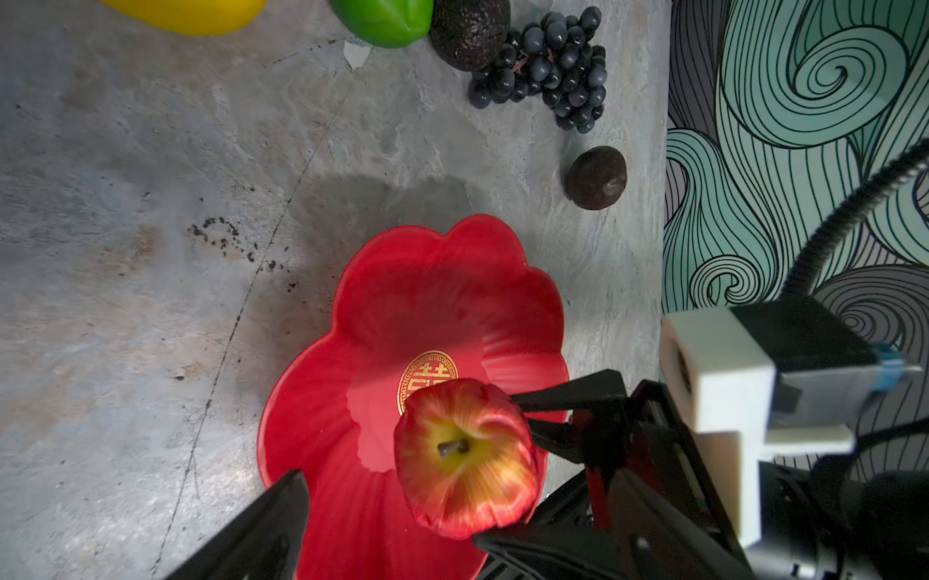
(1) If this scene were split into depth-ordered layers for compositing, would the layer for the dark avocado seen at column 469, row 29 sit below the layer for the dark fruit seen at column 595, row 184?
A. no
B. yes
Solution: A
(2) If a sonar at the camera pinged, whose echo would come back last, the dark avocado or the dark fruit seen at column 595, row 184?
A. the dark avocado
B. the dark fruit
Solution: B
